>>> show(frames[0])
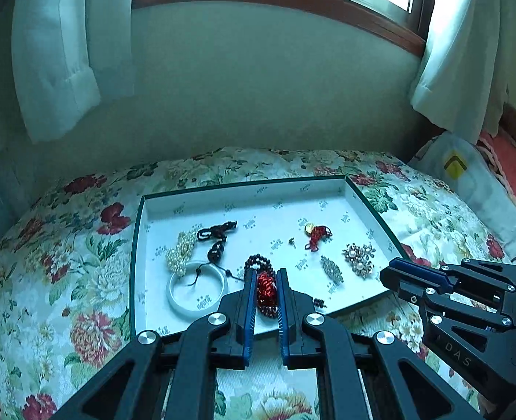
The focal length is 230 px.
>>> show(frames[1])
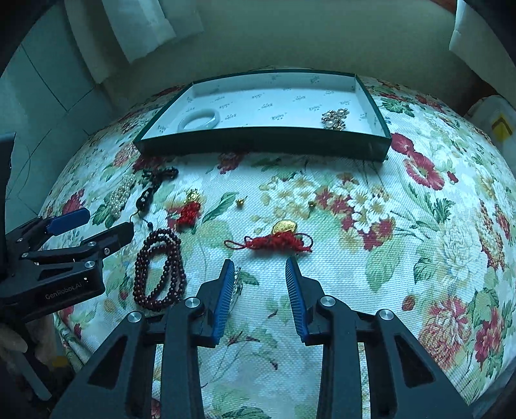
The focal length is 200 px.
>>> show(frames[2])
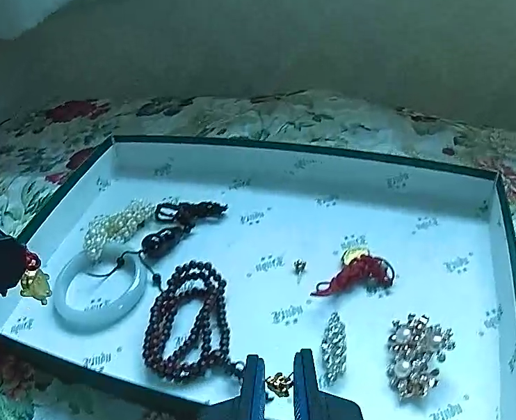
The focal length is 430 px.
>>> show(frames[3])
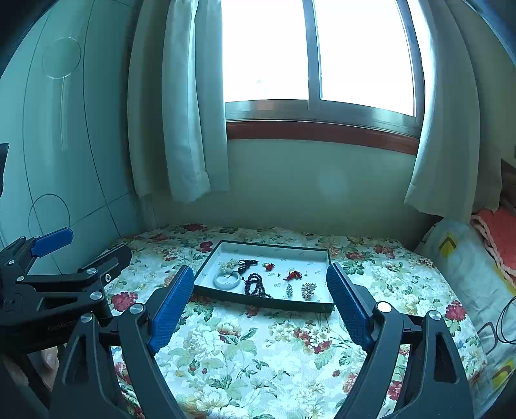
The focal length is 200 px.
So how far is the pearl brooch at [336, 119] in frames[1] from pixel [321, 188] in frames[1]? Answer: 10.5 cm.
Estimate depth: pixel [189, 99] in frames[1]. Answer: 34.0 cm.
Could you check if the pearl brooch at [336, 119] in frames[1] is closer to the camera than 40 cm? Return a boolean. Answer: True
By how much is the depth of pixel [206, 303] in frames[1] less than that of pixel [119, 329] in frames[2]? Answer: 17.5 cm.
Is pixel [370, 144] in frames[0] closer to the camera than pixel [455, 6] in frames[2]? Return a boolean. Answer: False
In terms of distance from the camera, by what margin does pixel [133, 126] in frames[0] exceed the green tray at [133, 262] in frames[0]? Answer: 21.5 cm.
